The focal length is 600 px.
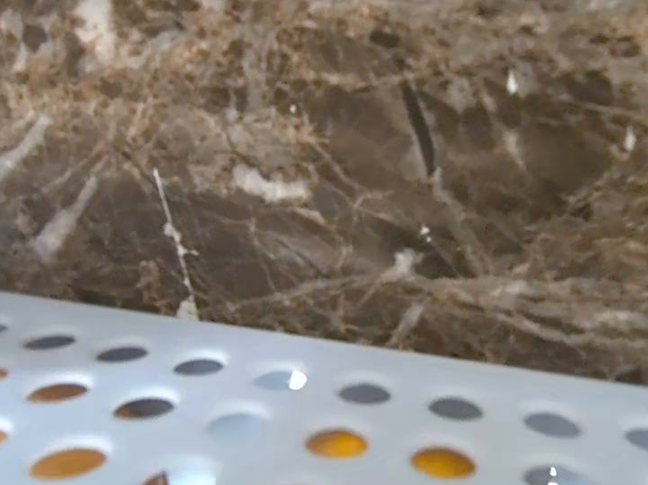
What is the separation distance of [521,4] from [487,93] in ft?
0.049

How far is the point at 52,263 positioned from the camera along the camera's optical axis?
0.141 m

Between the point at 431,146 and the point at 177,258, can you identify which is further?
the point at 177,258

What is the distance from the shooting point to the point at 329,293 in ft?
0.398

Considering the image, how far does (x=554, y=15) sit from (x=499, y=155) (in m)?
0.024

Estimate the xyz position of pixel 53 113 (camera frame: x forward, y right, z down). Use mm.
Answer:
(133, -56, -25)

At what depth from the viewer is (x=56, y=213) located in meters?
0.138

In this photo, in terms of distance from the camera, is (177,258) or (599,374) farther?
(177,258)

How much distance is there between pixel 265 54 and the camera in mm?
116

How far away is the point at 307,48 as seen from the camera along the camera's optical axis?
11.3 centimetres

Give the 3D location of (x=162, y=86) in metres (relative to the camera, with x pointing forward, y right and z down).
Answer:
(0.124, -0.031, -0.029)

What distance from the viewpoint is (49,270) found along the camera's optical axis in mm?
142

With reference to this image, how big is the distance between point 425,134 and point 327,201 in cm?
2.3

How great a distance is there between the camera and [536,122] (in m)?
0.103

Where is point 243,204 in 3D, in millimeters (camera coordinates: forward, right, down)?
(124, -15, -7)

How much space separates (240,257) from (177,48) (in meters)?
0.040

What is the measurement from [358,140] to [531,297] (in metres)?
0.043

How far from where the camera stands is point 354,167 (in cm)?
11.5

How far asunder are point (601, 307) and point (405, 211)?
40 mm

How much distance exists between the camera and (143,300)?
0.135m
